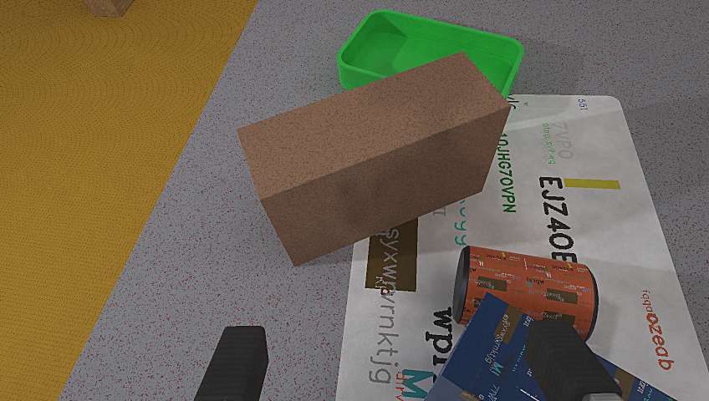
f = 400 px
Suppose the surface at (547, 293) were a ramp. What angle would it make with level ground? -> Around 15 degrees
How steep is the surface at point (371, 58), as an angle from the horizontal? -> Around 0 degrees
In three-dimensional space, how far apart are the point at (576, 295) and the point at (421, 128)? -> Around 19 centimeters
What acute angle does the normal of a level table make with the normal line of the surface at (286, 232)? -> Around 90 degrees
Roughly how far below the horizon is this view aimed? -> Around 58 degrees
